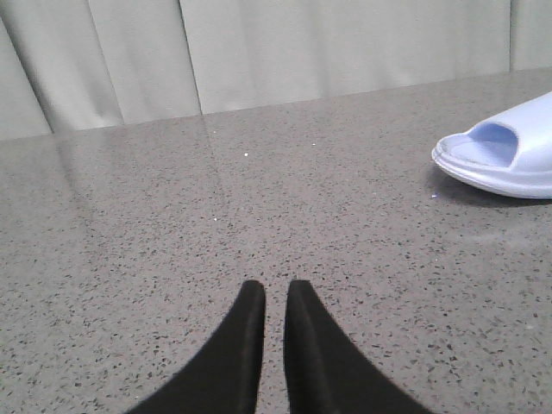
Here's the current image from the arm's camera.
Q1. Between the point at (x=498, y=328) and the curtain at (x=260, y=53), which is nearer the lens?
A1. point at (x=498, y=328)

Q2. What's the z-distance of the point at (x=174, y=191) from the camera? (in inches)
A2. 15.5

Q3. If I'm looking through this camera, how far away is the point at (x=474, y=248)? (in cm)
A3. 25.3

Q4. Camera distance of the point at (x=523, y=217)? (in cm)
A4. 27.4

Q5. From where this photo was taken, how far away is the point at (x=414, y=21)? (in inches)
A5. 22.4

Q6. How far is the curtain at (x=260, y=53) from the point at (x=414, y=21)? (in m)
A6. 0.209

